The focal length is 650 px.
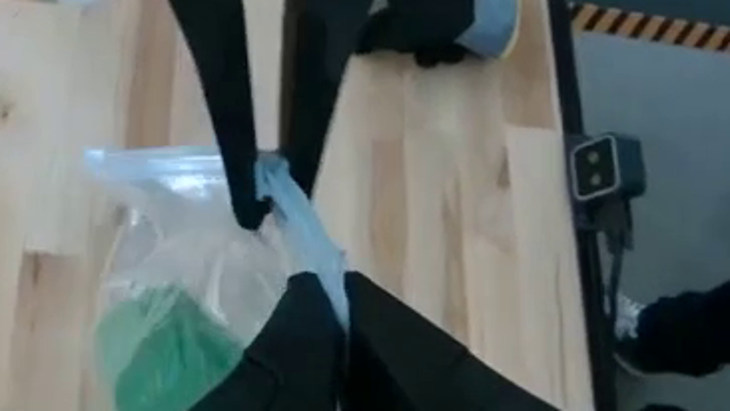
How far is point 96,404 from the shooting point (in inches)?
15.13

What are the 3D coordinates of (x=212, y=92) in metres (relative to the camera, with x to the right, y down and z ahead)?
(-0.034, -0.025, 0.139)

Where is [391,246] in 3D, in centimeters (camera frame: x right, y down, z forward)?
(1.8, 3.0, 48.5)

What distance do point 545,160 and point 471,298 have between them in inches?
5.46

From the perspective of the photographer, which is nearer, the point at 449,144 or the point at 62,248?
the point at 62,248

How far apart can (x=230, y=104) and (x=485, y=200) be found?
0.401 metres

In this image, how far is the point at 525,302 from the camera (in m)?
0.510

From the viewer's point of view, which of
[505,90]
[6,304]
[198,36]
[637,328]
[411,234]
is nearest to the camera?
[198,36]

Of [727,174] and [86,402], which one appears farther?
[727,174]

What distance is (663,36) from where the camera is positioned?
1784mm

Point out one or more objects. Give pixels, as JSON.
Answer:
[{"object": "clear plastic bag", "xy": [186, 234]}, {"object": "bright green bandage", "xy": [160, 356]}]

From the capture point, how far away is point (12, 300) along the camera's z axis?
382 millimetres

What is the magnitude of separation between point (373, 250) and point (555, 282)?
15.0 centimetres

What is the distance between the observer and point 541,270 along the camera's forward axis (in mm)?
523

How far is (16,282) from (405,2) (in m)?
0.345

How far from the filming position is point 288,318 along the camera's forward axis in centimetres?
8.5

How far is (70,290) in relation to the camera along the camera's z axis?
0.396 metres

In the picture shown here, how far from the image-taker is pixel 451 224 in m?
0.507
